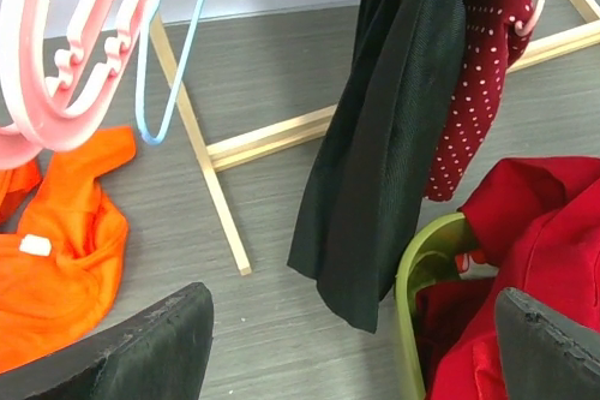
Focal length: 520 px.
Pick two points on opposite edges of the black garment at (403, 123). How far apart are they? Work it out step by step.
Actual size ~ 6.7 cm
Endpoints: (338, 107), (440, 133)
Size in the image = sqrt((440 - 338)**2 + (133 - 107)**2) = 105 px
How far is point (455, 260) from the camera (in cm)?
49.2
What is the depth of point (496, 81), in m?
0.357
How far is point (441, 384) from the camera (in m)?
0.298
